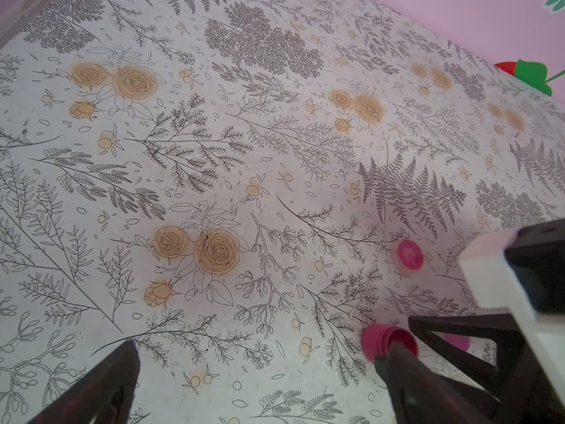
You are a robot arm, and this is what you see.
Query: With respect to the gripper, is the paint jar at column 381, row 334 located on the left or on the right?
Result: Right.
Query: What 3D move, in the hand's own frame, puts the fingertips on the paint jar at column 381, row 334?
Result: Right: 9.3 cm, then down: 8.8 cm, then forward: 7.6 cm.
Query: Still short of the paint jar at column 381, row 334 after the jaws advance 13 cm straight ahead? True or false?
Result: False.
